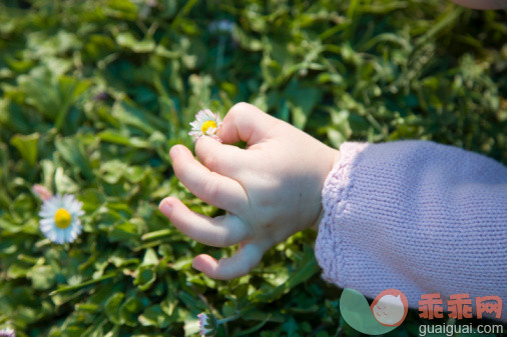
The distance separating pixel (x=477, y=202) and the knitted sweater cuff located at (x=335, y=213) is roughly 7 cm.
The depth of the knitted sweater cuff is 32 cm.
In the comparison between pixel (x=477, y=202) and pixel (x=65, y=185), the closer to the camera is pixel (x=477, y=202).
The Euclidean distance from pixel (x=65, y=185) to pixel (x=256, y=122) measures 13 cm.
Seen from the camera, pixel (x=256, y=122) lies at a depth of 33 cm.
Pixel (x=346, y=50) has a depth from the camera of 42 cm.
